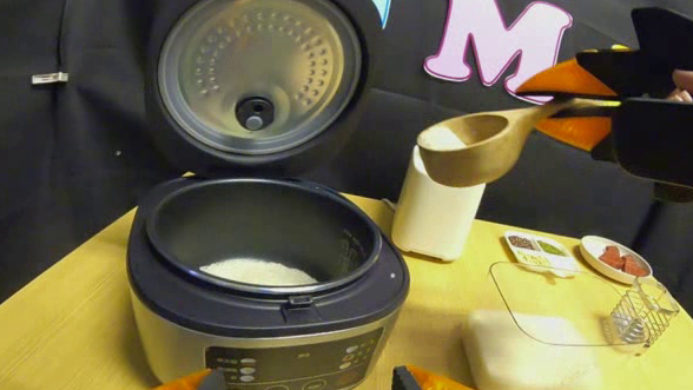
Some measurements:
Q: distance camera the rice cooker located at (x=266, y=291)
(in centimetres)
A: 23.4
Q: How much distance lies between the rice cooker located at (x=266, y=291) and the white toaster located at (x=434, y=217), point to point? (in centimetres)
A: 40.8
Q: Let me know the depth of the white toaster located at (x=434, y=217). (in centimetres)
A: 59.3
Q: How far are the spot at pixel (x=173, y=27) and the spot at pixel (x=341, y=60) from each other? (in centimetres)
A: 17.0
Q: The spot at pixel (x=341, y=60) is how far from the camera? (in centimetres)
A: 36.6
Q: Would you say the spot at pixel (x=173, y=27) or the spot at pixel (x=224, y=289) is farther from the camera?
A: spot at pixel (x=173, y=27)
